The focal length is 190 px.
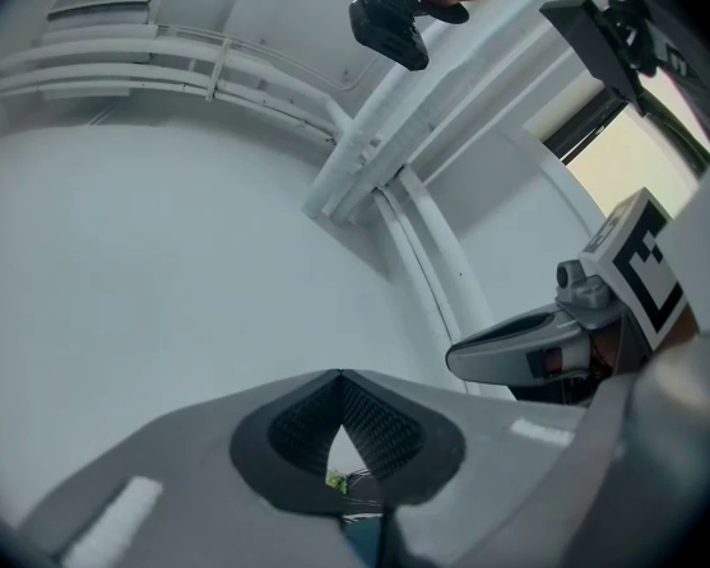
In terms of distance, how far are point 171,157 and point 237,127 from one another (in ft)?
2.402

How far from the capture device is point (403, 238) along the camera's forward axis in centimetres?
93.6

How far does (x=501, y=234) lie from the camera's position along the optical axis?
77.7 cm

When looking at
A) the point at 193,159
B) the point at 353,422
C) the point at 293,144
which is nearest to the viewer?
the point at 353,422

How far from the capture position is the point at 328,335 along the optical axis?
0.810 m

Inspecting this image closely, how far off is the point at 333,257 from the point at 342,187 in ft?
1.428

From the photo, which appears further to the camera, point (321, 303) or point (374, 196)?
point (374, 196)

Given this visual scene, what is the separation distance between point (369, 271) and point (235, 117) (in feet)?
5.828

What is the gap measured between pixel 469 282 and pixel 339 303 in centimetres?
57.9

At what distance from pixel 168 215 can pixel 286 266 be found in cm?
57.0

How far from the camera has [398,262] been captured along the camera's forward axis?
1247mm

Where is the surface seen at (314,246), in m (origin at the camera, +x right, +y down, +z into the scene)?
(-0.220, -0.204, 1.006)

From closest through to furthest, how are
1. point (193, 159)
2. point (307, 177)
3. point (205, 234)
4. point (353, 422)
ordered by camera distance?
point (353, 422) → point (205, 234) → point (193, 159) → point (307, 177)

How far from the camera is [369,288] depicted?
1.119m

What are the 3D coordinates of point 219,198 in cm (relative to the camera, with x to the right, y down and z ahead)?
(-66.0, -42.2, 75.2)

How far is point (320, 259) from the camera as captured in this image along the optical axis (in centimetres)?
99.1

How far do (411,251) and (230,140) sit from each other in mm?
1426

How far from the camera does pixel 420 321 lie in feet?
3.607

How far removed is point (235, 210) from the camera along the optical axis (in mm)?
782

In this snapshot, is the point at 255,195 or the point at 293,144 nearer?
the point at 255,195

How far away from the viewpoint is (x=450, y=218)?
977mm

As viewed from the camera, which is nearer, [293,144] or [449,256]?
[449,256]

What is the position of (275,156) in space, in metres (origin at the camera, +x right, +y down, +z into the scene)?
(-0.584, -0.971, 1.192)
